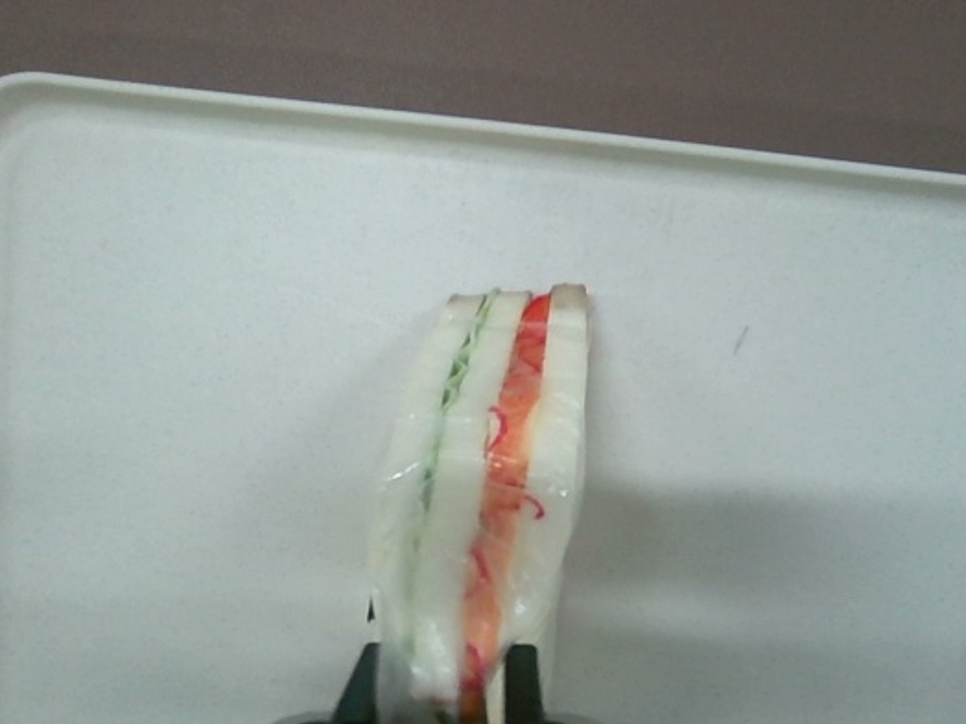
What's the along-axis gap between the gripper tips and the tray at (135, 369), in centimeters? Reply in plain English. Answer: Moving straight along its axis, the tool tip reaches the level of the tray at (135, 369) after 8.6 centimeters.
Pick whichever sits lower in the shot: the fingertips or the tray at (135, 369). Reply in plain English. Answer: In the shot, the fingertips appear lower than the tray at (135, 369).
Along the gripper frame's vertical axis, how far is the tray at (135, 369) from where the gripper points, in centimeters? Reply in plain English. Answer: The up/down move of the end effector in its own frame that lines it up with the tray at (135, 369) is 6.7 centimeters up.
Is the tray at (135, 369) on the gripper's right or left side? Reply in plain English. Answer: Relative to the end effector, the tray at (135, 369) falls on the left.
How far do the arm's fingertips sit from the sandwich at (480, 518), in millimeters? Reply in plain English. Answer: Distance from the claw tips to the sandwich at (480, 518) is estimated at 41 millimeters.
